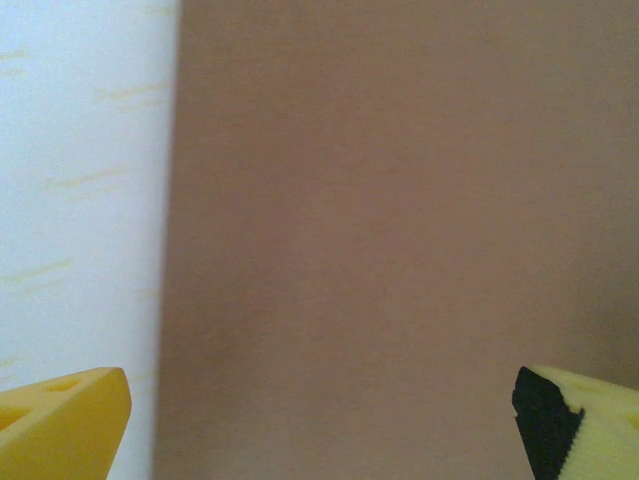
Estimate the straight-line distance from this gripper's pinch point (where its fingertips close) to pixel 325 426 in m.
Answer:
0.129

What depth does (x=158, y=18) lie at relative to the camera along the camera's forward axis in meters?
0.190

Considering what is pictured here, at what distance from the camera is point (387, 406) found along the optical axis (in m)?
0.214

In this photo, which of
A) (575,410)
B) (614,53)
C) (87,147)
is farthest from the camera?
(614,53)

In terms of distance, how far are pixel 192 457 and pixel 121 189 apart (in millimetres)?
134

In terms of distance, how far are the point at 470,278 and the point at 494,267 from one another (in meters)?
0.017

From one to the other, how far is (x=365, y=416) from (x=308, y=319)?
0.062 meters

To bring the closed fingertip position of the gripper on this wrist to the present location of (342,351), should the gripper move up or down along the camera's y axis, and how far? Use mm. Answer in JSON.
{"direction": "down", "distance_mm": 24}

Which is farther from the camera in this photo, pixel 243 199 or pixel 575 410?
pixel 243 199

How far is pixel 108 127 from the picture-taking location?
0.185 meters

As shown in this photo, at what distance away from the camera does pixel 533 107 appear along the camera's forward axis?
24.1 centimetres

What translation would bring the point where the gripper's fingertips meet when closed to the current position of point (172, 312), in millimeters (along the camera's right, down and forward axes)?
(-70, 0, 97)

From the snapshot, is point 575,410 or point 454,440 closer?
point 575,410

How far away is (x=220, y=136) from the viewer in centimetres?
19.7

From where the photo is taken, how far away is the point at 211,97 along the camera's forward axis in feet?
0.644

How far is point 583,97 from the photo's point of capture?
0.815ft

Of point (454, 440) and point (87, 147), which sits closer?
point (87, 147)

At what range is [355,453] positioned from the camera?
209 mm

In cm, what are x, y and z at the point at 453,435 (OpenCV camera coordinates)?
(8.0, 11.1, 22.3)

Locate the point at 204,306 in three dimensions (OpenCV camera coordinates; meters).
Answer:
(-0.055, 0.032, 0.194)

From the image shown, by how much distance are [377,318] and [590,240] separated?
0.497 ft

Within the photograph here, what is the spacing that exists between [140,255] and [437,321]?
162 mm

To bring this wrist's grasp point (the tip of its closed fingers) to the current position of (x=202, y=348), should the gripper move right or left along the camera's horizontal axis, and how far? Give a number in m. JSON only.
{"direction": "left", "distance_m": 0.057}

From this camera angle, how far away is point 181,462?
190 millimetres

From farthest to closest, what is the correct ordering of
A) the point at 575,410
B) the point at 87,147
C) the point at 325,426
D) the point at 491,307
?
the point at 491,307
the point at 325,426
the point at 87,147
the point at 575,410

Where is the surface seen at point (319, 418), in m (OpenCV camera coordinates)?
(0.002, 0.093, 0.206)
